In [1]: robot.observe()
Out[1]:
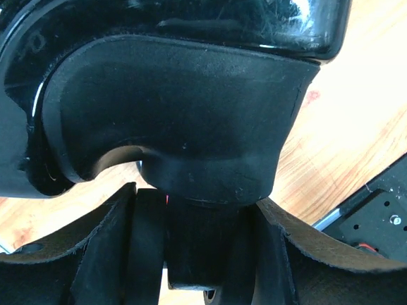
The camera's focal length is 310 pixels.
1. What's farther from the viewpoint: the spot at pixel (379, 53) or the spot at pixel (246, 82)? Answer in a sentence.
Of the spot at pixel (379, 53) and the spot at pixel (246, 82), the one farther from the camera is the spot at pixel (379, 53).
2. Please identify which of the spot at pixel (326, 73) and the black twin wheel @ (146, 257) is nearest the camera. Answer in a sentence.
Depth-wise, of the spot at pixel (326, 73) and the black twin wheel @ (146, 257), the nearer is the black twin wheel @ (146, 257).
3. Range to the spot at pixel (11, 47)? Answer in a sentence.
From the viewpoint of this photo, the spot at pixel (11, 47) is 7.8 centimetres away.
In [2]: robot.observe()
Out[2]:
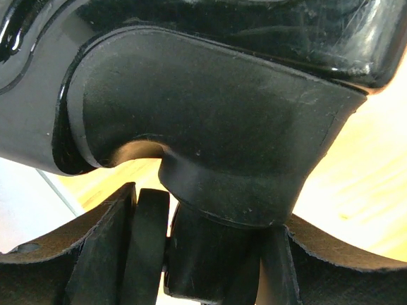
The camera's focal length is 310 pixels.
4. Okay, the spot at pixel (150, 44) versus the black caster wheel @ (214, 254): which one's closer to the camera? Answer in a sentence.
Looking at the spot at pixel (150, 44) and the black caster wheel @ (214, 254), the camera sits closer to the spot at pixel (150, 44).
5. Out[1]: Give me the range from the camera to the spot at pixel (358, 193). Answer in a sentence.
Along the camera's viewing axis, the spot at pixel (358, 193) is 33.7 centimetres out.
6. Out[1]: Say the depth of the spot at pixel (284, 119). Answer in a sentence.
The spot at pixel (284, 119) appears at a camera distance of 9.8 centimetres.
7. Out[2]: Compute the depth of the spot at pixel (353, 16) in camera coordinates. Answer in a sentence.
Along the camera's viewing axis, the spot at pixel (353, 16) is 6.3 centimetres out.
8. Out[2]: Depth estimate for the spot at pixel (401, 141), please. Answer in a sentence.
From where the picture was taken, the spot at pixel (401, 141) is about 27.6 centimetres away.
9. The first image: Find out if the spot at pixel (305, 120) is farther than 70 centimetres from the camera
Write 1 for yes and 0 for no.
0
